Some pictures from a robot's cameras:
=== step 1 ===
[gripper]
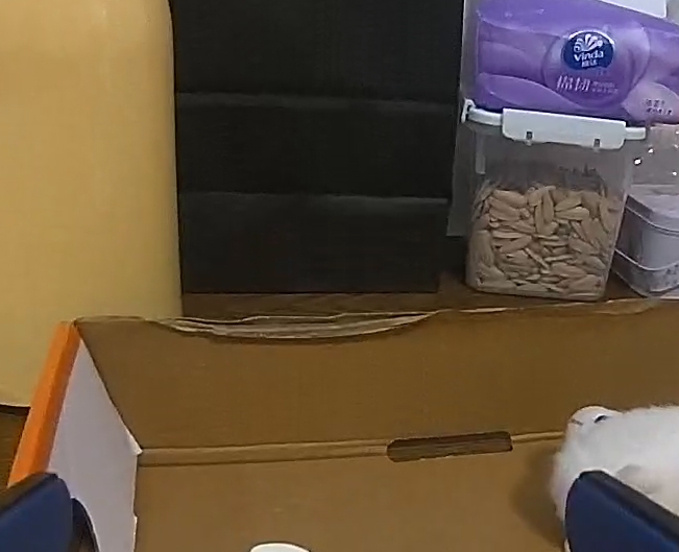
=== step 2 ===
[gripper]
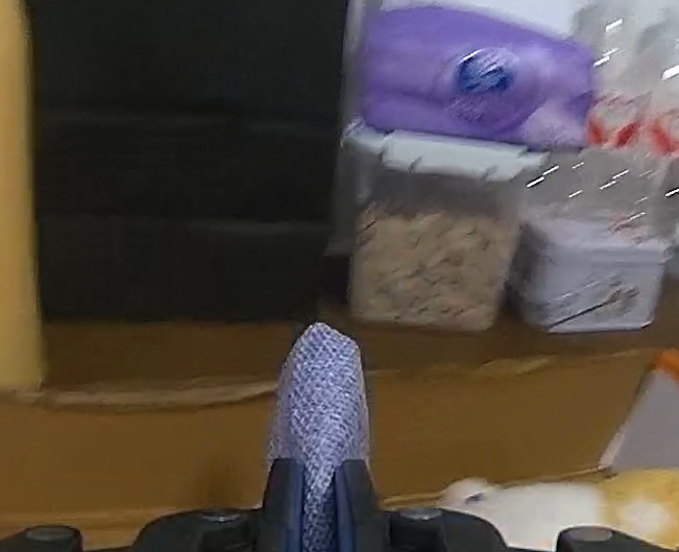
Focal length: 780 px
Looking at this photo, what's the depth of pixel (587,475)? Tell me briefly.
Approximately 36.2 cm.
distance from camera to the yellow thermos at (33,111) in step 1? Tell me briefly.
30.5 cm, roughly.
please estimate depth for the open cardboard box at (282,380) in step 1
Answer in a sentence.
The open cardboard box at (282,380) in step 1 sits about 31.8 cm away.
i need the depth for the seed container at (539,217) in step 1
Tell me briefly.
Roughly 48.2 cm from the viewpoint.
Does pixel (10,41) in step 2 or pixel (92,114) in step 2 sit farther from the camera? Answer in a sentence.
Pixel (92,114) in step 2 is further away.
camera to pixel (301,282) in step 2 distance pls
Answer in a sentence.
It's roughly 47.4 cm from the lens.
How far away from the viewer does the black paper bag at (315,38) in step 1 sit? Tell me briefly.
Roughly 45.0 cm.
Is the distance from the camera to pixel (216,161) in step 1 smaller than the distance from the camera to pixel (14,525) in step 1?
No
